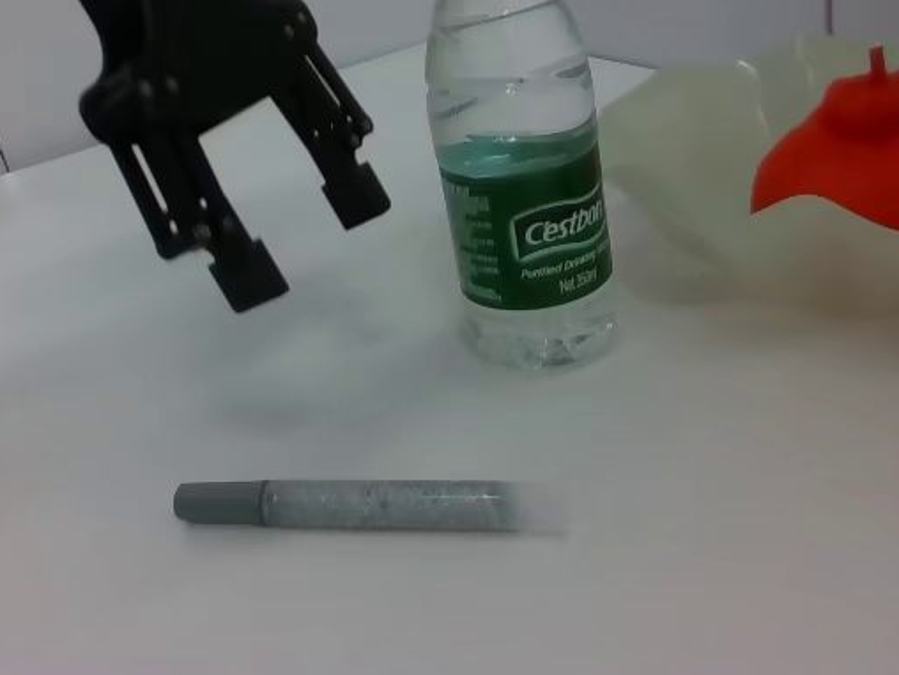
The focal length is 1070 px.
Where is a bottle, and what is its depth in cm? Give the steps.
Pixel: (512, 103)
Endpoints: (432, 129), (594, 111)
Apparent span = sqrt((594 - 432)**2 + (129 - 111)**2) = 163 px
Real span ~ 5.8 cm
Depth = focal length * real span / apparent span = 1070 * 5.8 / 163 = 38.1 cm
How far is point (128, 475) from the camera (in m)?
0.410
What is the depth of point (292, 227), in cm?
61.1
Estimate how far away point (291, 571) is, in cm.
34.1
